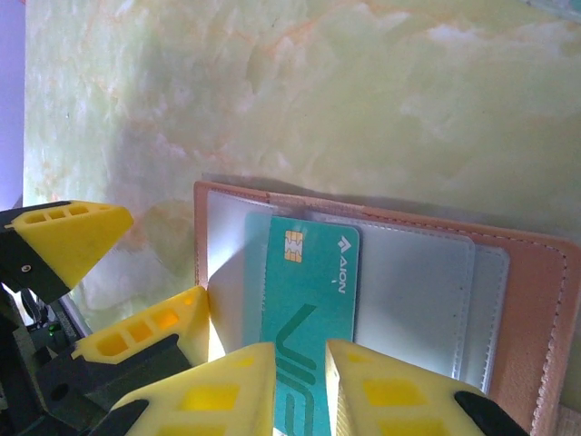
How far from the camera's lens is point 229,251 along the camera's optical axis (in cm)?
16.8

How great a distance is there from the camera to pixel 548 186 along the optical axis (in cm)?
8.7

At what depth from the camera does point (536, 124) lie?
88 mm

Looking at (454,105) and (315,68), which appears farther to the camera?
(315,68)

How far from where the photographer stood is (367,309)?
120 mm

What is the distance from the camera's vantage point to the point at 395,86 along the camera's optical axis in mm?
112

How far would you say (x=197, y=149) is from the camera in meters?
0.190

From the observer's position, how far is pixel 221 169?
17.6 centimetres

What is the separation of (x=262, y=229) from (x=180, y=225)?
0.077 meters

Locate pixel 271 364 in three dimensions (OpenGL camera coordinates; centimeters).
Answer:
(-0.5, -3.4, -8.3)

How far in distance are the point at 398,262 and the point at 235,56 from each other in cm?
12.0

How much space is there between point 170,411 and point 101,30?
0.306 metres

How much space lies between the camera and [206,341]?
0.174 m

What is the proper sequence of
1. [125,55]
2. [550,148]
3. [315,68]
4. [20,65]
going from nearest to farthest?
[550,148] < [315,68] < [125,55] < [20,65]

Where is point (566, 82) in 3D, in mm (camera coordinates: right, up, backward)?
(65, 32, -83)

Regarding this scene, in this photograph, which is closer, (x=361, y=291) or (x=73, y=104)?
(x=361, y=291)

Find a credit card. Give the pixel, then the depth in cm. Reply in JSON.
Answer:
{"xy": [313, 273], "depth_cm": 13.2}

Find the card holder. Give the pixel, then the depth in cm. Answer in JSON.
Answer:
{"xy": [417, 291], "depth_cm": 11.0}

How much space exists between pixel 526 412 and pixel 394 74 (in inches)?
4.08
